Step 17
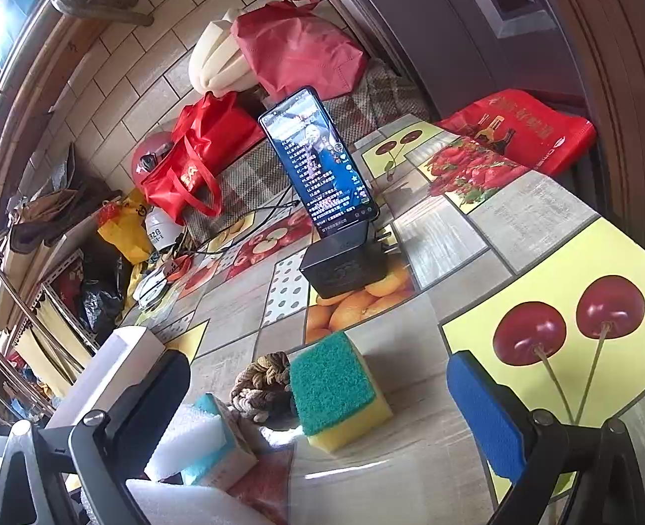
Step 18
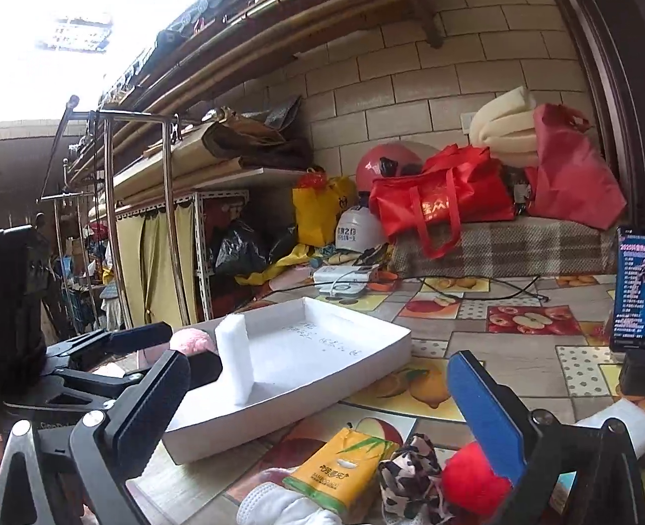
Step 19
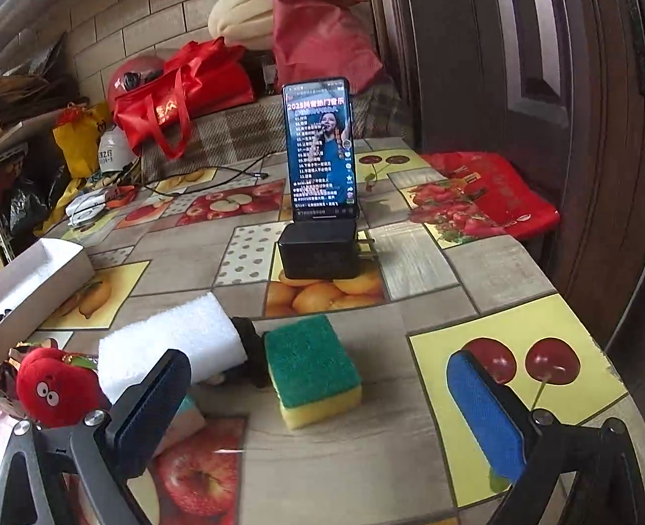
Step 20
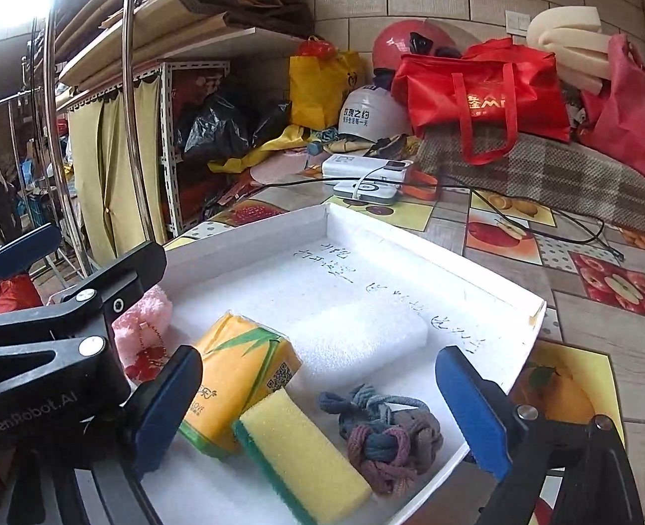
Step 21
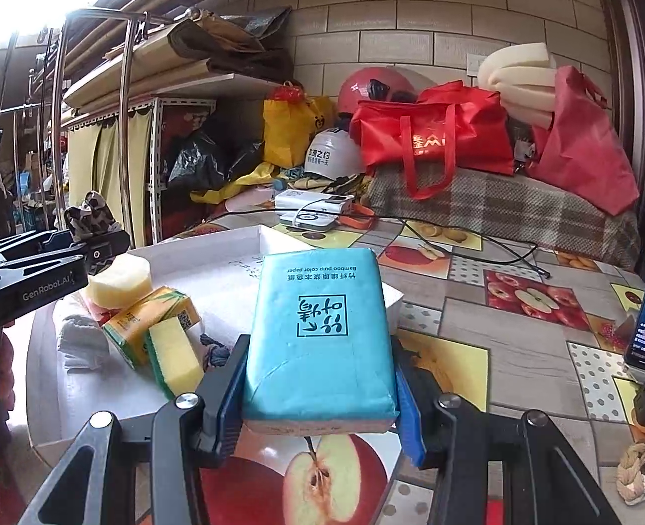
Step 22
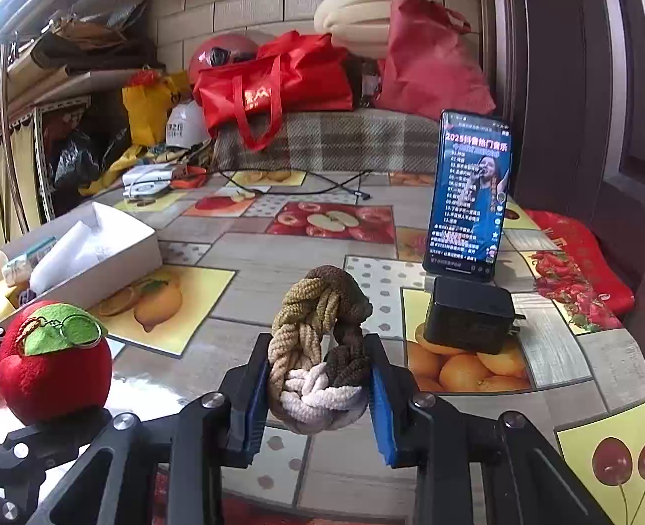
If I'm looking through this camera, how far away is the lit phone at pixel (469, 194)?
26.3cm
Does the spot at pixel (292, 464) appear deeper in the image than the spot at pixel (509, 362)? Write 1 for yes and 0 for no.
0
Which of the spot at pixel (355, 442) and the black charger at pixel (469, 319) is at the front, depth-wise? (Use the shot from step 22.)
the spot at pixel (355, 442)
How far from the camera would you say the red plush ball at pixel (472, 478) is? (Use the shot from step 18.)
12.8cm
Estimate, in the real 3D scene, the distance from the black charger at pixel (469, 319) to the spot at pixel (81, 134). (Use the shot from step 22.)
128.5cm
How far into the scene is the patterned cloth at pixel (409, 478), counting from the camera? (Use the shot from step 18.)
13.5cm
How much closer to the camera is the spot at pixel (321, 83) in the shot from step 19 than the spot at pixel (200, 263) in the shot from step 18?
89.9cm
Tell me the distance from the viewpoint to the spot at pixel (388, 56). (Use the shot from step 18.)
108.2cm
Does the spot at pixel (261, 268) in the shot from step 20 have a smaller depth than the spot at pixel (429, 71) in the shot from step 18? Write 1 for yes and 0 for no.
1
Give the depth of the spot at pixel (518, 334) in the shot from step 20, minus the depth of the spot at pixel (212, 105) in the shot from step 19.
-48.2cm
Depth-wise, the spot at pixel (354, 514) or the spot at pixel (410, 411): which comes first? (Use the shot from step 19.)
the spot at pixel (354, 514)
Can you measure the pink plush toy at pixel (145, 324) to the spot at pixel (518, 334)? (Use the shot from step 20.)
27.1cm
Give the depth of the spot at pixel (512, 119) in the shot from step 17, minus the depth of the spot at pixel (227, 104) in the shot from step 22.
-19.0cm
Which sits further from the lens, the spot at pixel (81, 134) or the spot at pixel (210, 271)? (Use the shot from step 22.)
the spot at pixel (81, 134)
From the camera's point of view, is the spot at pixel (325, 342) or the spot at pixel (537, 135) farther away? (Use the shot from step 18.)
the spot at pixel (537, 135)
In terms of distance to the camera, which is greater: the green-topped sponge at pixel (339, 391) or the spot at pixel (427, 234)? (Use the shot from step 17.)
the spot at pixel (427, 234)
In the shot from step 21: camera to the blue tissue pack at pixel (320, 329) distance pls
10.3cm
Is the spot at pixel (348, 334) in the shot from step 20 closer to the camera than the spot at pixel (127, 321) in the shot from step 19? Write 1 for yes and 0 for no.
1
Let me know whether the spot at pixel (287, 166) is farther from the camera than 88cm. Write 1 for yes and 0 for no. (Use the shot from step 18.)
1
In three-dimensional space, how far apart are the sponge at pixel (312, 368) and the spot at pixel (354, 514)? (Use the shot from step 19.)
8.2cm
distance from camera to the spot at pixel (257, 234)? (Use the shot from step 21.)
43.2cm
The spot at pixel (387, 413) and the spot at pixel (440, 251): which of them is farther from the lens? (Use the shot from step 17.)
the spot at pixel (440, 251)
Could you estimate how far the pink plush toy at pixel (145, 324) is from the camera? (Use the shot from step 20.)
17.8cm
